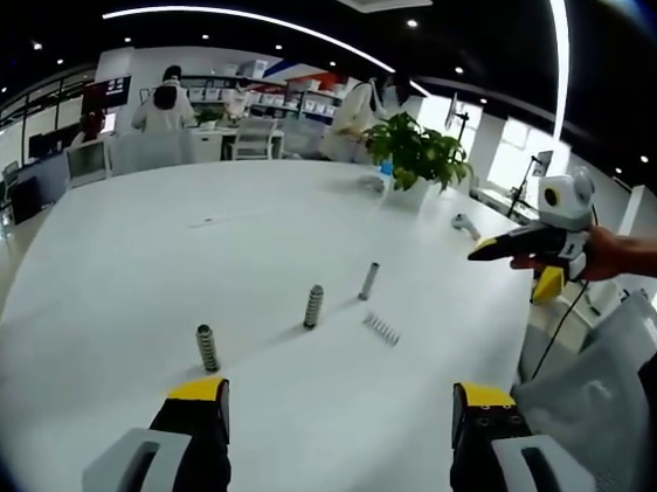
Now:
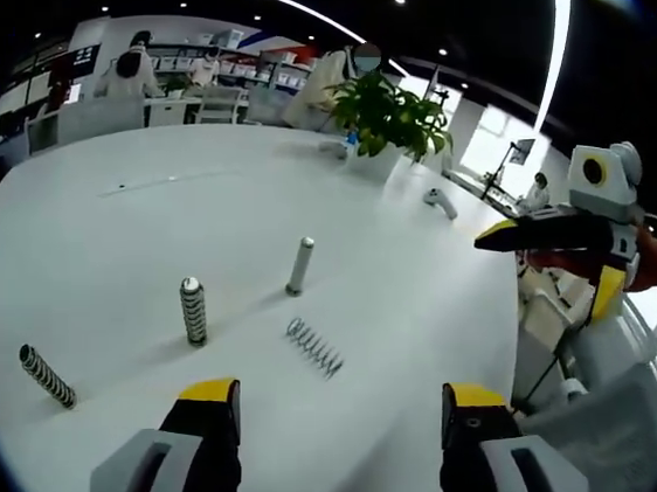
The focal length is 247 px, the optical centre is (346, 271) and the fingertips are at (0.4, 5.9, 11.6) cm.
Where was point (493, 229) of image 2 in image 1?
[481, 246]
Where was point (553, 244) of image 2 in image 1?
[526, 252]
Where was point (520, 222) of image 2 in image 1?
[500, 239]
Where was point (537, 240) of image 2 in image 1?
[513, 250]
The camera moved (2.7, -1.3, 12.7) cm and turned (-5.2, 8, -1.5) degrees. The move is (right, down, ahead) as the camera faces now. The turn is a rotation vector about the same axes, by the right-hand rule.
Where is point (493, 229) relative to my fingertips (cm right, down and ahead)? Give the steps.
Same point in image 1: (481, 246)
Lens distortion: too large to triangulate
Depth by eye ≈ 19.7 cm
Right of the camera ≈ 13.7 cm
Down from the camera ≈ -3.9 cm
From the fingertips = (right, down, depth) − fingertips = (13.7, -3.9, 19.7) − (0.4, 5.9, 11.6) = (13.3, -9.8, 8.1) cm
Would the fingertips close on that exact spot? no
